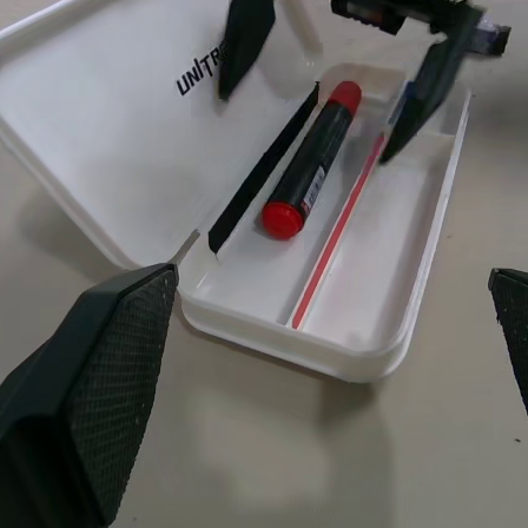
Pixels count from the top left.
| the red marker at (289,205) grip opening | 1.7 cm |
